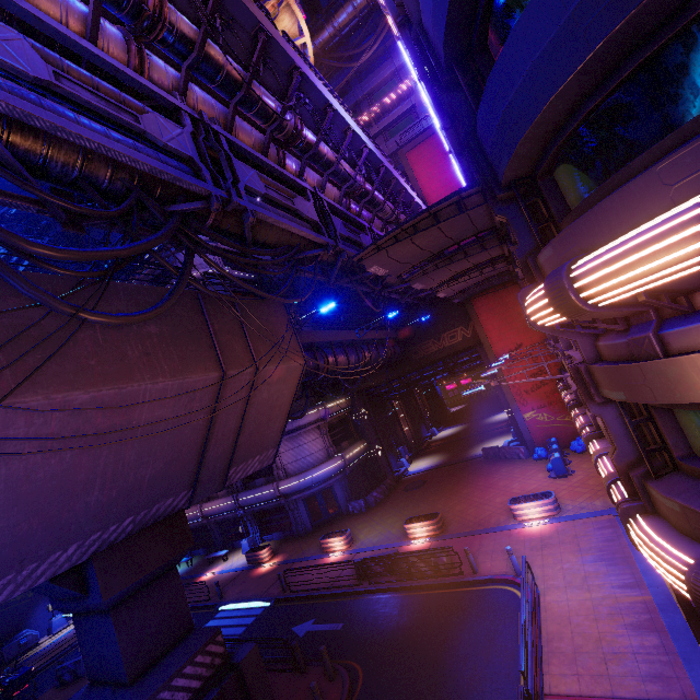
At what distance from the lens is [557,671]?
9.42 m

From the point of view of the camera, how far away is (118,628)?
30.1ft

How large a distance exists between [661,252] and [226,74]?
33.9 feet

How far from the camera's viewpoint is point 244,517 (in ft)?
101

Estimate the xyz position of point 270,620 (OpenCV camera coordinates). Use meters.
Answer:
(-4.04, 13.79, 17.83)

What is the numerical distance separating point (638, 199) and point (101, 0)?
9.88 meters

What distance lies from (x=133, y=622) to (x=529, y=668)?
1099 cm

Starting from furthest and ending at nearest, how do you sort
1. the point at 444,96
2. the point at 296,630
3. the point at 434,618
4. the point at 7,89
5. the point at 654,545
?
the point at 296,630
the point at 434,618
the point at 444,96
the point at 654,545
the point at 7,89

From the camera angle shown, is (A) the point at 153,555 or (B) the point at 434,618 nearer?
(A) the point at 153,555

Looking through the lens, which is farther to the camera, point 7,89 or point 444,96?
point 444,96

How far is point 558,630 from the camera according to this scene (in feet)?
34.9

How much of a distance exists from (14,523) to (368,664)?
1199 cm

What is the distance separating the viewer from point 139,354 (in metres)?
8.49

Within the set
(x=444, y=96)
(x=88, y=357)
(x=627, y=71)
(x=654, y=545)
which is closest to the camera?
(x=627, y=71)

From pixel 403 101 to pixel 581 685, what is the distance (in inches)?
1748

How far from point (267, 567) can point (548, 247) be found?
2662 cm

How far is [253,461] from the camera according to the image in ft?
45.5

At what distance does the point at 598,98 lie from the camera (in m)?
5.04

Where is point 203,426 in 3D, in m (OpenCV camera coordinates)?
(-4.44, 2.31, 10.63)

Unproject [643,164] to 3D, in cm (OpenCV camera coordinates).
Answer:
(403, -254, 480)

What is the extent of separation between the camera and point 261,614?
741 inches

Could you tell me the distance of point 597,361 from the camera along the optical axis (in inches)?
268

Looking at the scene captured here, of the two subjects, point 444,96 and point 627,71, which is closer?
point 627,71
